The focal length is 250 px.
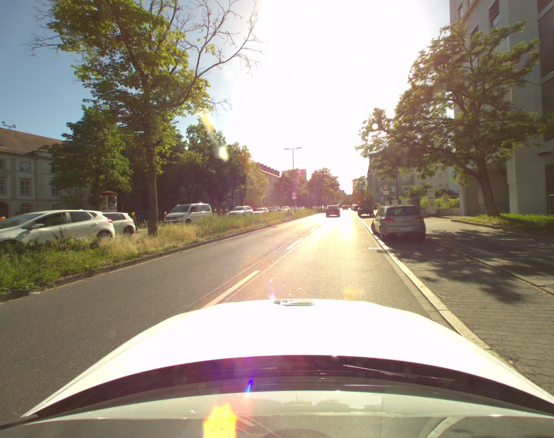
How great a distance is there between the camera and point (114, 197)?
2854cm

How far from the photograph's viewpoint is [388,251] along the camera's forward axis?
799 centimetres

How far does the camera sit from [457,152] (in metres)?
13.7

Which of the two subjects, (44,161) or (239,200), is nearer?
(44,161)

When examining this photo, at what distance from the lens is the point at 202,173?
139ft

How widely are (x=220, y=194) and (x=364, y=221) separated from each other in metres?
31.7

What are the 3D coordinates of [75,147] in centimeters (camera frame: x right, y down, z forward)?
(-1797, -635, 2295)

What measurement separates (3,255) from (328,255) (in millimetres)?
7536

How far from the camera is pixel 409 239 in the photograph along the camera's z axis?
10135mm

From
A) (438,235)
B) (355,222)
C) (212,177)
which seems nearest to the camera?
(438,235)

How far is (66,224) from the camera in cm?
858

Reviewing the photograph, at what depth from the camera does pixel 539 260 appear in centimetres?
533

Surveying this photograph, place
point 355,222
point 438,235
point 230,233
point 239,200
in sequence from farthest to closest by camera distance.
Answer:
point 239,200, point 355,222, point 230,233, point 438,235

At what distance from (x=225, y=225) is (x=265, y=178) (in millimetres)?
64326

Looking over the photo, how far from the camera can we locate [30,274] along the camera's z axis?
17.0 feet

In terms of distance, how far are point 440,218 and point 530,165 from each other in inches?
261

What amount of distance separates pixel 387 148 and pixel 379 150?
0.54 meters

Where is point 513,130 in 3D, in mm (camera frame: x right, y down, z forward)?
(10089, -3700, 9730)

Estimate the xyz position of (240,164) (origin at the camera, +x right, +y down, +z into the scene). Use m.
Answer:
(-7.20, -10.73, 49.22)

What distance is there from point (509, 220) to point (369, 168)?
738cm

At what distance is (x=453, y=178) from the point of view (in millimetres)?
14924

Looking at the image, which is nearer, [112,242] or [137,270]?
[137,270]

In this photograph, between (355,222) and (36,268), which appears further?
(355,222)
